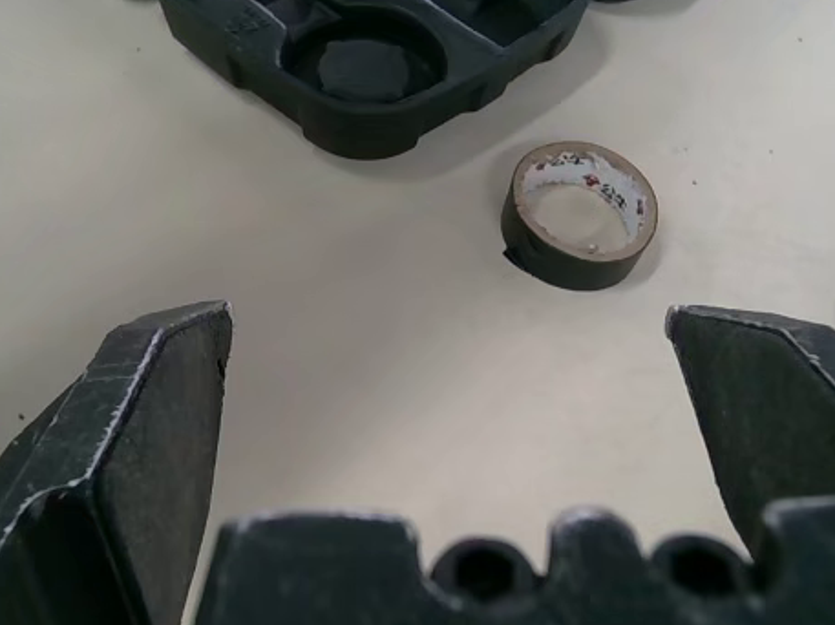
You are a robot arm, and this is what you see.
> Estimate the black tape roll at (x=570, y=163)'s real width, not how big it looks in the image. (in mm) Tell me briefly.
To grasp the black tape roll at (x=570, y=163), the gripper must open about 48 millimetres.
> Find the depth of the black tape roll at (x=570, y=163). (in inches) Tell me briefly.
The range from the camera to the black tape roll at (x=570, y=163) is 9.6 inches.
